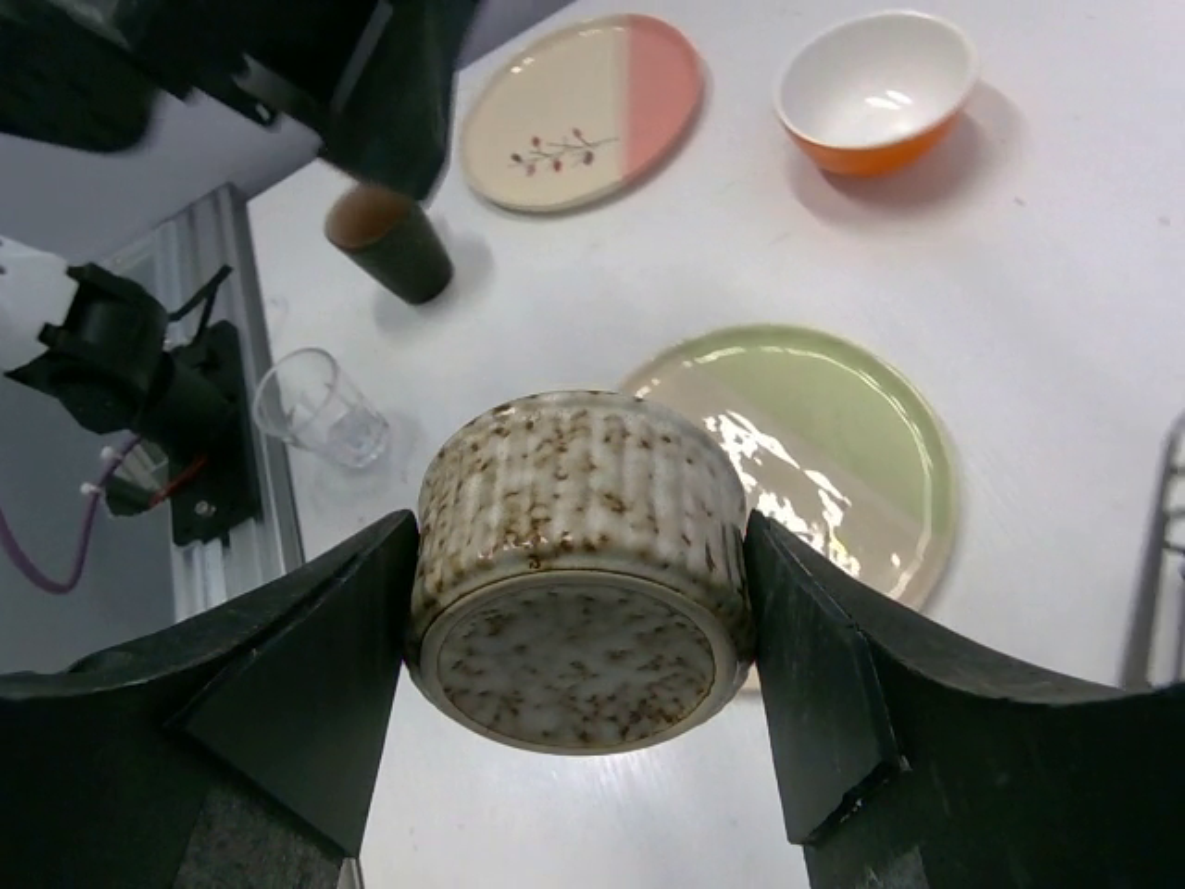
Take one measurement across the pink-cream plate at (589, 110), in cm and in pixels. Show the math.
Real size: about 20.8 cm
Edges: (464, 167), (699, 59)
Size in the image = sqrt((699 - 464)^2 + (167 - 59)^2) = 259 px
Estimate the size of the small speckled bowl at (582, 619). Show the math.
Real size: about 7.2 cm
Edges: (580, 393), (580, 752)
Size in the image = 752 - 393 = 359 px
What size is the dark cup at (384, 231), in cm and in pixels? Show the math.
Real size: about 9.3 cm
Edges: (342, 197), (447, 283)
Size in the image = sqrt((447 - 342)^2 + (283 - 197)^2) = 136 px
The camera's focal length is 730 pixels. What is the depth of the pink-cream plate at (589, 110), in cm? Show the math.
Depth = focal length * real size / size in the image = 730 * 20.8 / 259 = 58.6 cm
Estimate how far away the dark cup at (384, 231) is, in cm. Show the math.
Depth = focal length * real size / size in the image = 730 * 9.3 / 136 = 49.9 cm
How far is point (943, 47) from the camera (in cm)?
44.1
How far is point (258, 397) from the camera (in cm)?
47.1
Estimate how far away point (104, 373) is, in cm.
44.8
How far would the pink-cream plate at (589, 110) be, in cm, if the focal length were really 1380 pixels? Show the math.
Depth = focal length * real size / size in the image = 1380 * 20.8 / 259 = 110.8 cm
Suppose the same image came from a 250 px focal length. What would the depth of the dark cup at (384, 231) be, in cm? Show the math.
Depth = focal length * real size / size in the image = 250 * 9.3 / 136 = 17.1 cm
